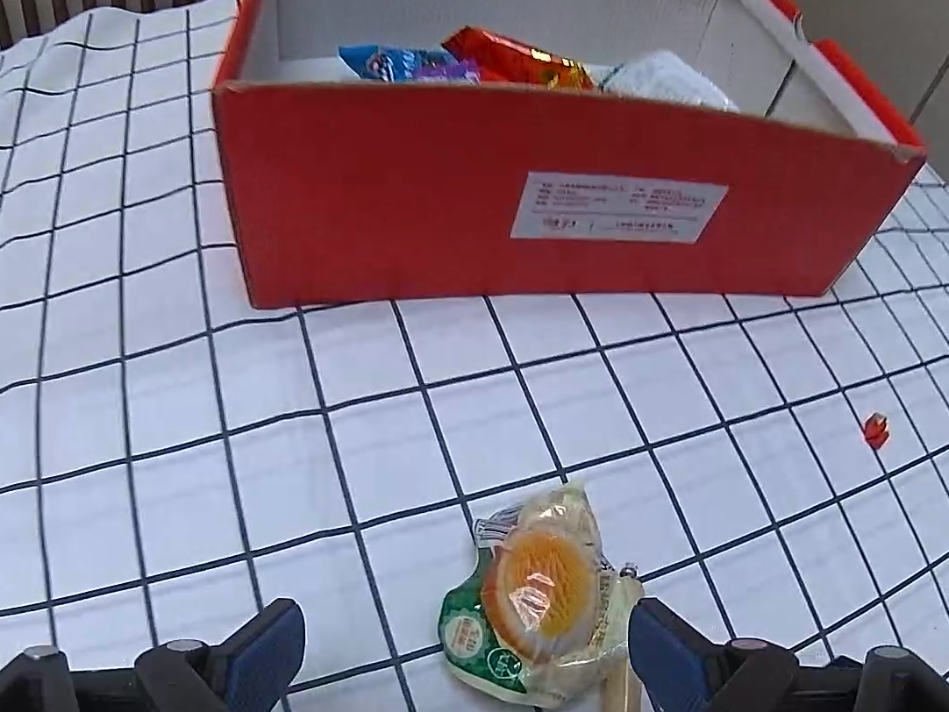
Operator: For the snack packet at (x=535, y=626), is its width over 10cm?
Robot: no
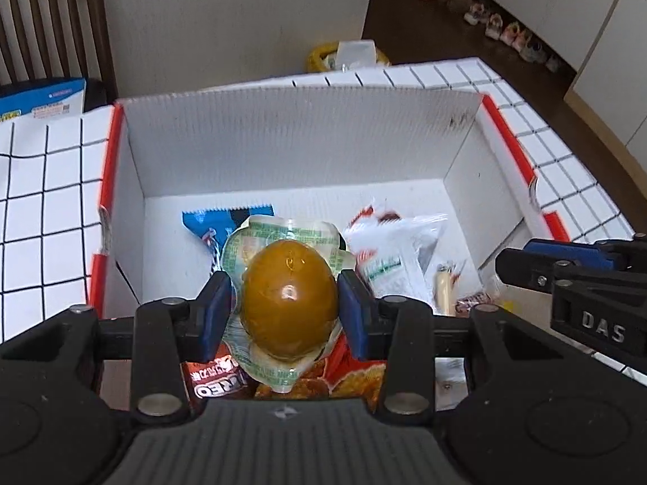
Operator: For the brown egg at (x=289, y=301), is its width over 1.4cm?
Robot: yes
